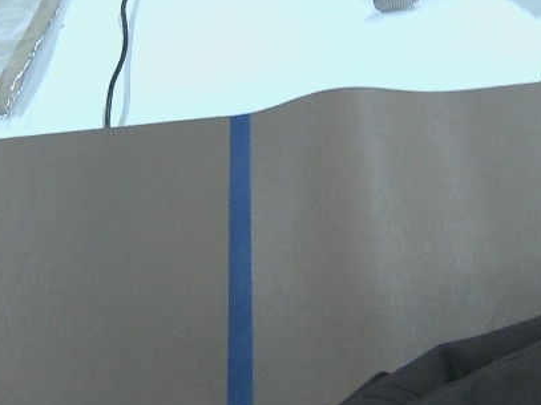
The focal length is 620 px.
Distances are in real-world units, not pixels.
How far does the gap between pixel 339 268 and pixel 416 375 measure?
0.055 metres

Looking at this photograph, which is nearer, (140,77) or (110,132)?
(110,132)

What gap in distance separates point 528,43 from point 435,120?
0.605ft

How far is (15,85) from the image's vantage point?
0.461 m

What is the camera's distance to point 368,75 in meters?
0.424

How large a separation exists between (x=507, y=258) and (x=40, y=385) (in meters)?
0.191

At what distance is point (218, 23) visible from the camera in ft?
1.534

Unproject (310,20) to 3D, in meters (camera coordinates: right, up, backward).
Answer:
(0.030, 0.136, -0.455)

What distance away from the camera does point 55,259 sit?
0.274m

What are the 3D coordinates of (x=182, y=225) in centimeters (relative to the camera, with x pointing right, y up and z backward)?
(-3.9, -1.0, -27.2)

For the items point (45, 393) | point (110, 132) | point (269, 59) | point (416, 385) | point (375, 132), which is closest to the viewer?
point (416, 385)

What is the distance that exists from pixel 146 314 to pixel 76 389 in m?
0.039

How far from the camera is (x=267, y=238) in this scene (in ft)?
0.862

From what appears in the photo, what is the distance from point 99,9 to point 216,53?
0.381ft

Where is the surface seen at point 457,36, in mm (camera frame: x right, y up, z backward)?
(130, 116, -427)

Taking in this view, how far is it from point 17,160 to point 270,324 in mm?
153

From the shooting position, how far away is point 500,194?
257 mm

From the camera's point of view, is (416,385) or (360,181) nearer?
(416,385)

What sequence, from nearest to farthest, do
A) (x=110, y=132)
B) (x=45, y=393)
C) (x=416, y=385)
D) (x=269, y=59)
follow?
(x=416, y=385) → (x=45, y=393) → (x=110, y=132) → (x=269, y=59)

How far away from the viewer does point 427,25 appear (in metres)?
0.436

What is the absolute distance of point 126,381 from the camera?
0.244m

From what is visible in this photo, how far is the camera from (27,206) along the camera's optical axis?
0.948 feet

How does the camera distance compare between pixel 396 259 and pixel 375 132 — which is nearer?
pixel 396 259
